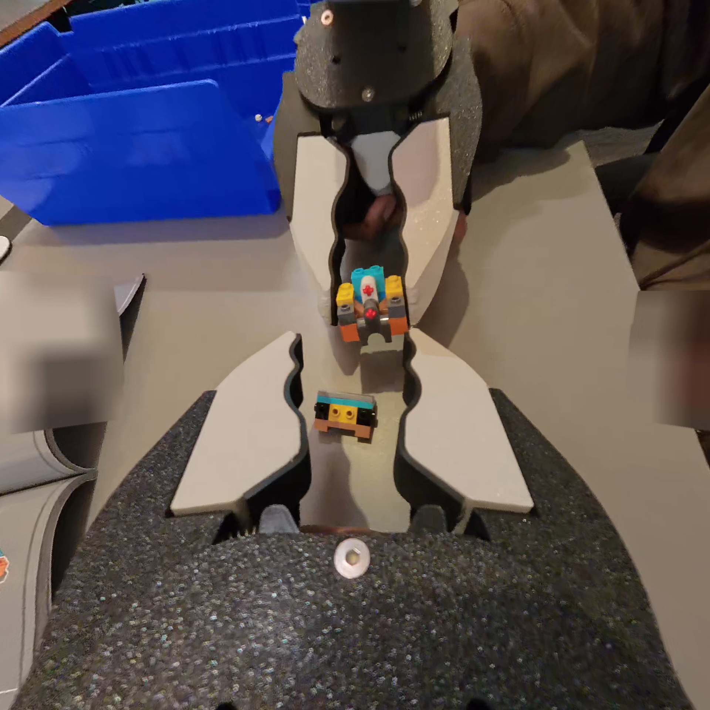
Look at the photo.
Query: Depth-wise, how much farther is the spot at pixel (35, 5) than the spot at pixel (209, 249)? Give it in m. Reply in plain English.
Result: Subtracting the depth of the spot at pixel (209, 249) from that of the spot at pixel (35, 5) gives 1.088 m.
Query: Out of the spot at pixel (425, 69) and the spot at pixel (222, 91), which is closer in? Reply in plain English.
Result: Looking at the spot at pixel (425, 69) and the spot at pixel (222, 91), what sits nearer the lens is the spot at pixel (425, 69).
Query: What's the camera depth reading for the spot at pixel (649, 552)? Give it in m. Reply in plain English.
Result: The camera sees the spot at pixel (649, 552) at a depth of 0.130 m.
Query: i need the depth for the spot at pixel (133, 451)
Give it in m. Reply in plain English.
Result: By my estimate, the spot at pixel (133, 451) is 0.187 m from the camera.
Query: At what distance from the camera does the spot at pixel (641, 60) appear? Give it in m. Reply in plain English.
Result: The z-distance from the camera to the spot at pixel (641, 60) is 0.221 m.
